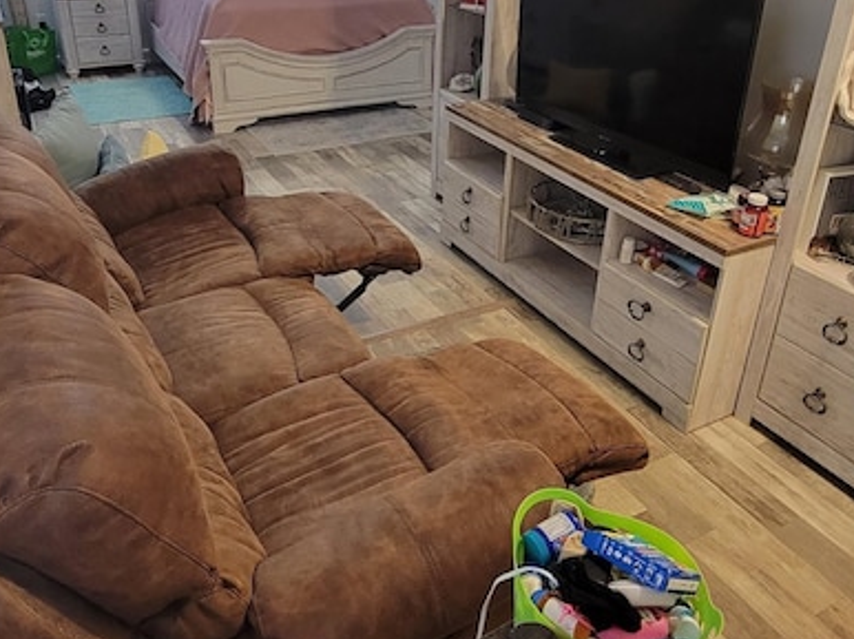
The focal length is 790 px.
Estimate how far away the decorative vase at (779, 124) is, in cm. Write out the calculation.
Endpoints: (788, 78), (761, 183)
Actual size ≈ 31.7 cm
Size in pixels = sqrt((788 - 761)^2 + (183 - 78)^2) = 108 px
Depth = focal length * actual size / size in pixels = 790 * 31.7 / 108 = 231.9 cm
